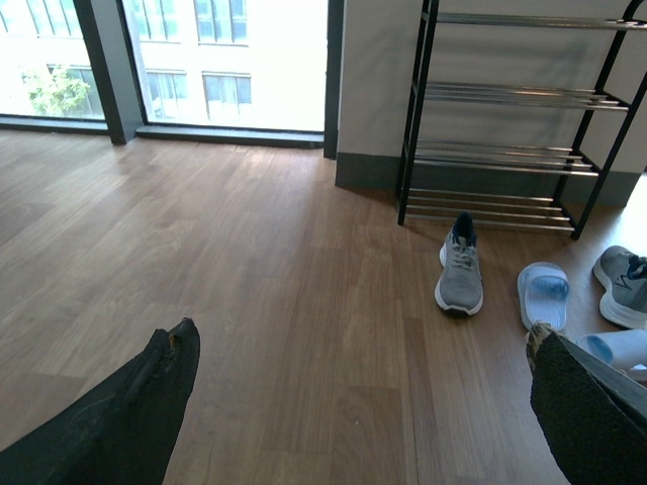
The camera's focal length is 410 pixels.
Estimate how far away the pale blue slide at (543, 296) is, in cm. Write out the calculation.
Actual size ~ 9.6 cm
Edge pixels: (519, 296), (568, 296)
Size in the image = 568 - 519 = 49 px
Depth = focal length * actual size / size in the image = 410 * 9.6 / 49 = 80.3 cm
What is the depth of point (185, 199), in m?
1.235
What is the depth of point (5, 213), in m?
1.154
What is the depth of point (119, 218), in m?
1.142
